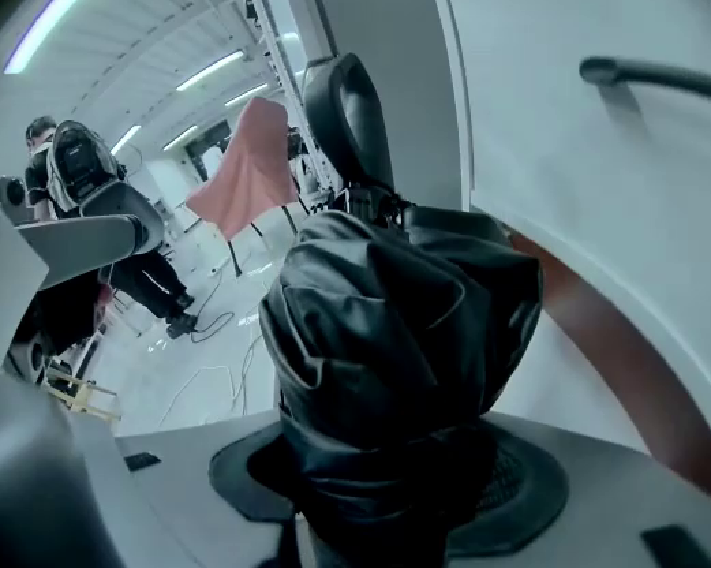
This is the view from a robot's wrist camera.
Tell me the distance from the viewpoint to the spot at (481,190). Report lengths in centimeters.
Roughly 14.1 cm from the viewpoint.
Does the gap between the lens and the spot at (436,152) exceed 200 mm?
yes
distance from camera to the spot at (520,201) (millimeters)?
About 104 mm.
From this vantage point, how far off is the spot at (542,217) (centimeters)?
9.1 cm.
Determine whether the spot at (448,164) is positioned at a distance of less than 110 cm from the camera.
yes
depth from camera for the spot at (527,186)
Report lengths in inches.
3.7 in from the camera.
